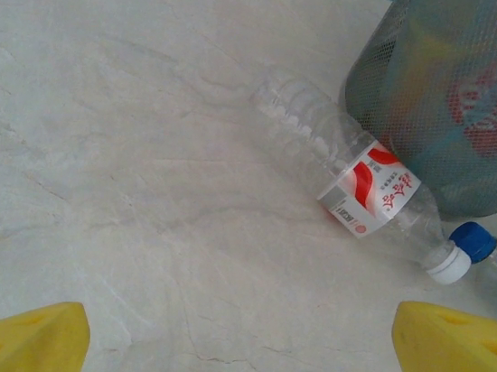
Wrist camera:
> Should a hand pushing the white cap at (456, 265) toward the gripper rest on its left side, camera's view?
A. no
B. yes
A. no
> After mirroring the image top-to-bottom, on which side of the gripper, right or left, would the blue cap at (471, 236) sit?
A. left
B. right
B. right
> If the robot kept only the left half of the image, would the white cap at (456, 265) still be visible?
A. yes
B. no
B. no
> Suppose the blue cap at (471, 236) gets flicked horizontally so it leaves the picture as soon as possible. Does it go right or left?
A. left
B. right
B. right
